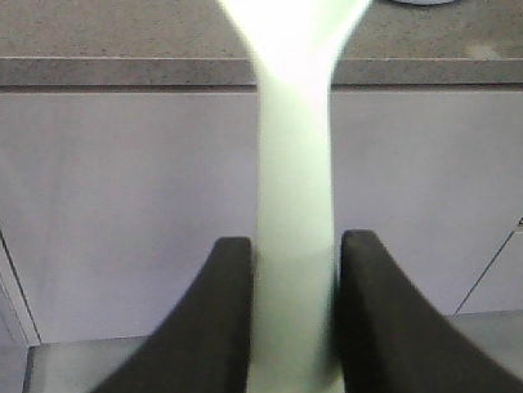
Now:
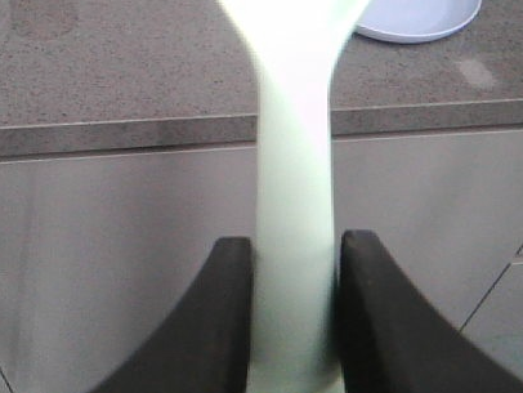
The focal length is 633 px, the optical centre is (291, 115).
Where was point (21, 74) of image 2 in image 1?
[66, 13]
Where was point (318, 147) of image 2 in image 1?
moved
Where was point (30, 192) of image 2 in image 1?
[69, 124]
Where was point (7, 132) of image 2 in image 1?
[53, 61]
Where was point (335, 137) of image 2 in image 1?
[349, 87]
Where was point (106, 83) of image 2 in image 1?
[142, 25]
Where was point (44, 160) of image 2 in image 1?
[84, 92]
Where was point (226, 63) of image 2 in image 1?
hidden
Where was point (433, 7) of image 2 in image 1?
out of view
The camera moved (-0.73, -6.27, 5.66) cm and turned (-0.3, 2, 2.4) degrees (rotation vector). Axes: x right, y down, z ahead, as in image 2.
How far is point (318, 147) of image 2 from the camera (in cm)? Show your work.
Same point in image 1: it moved, so can't triangulate
Depth by eye ~ 11.7 cm
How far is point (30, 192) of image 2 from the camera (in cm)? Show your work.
Same point in image 1: (69, 124)
Lens distortion: small
Corrected for the turn = (69, 124) rotated by (0.3, -2, -2.4) degrees = (44, 131)
Shift in y = 131 - 192 = -61 px
Pixels from centre = 131 - 115 = 16 px
Depth = (focal length * move down - pixels from centre * move ahead) / shift = (633 * (-6.27) - 16 * 5.66) / (-61) = (-3968.91 - 90.56) / (-61) = -4059.47 / (-61) = 66.5 cm
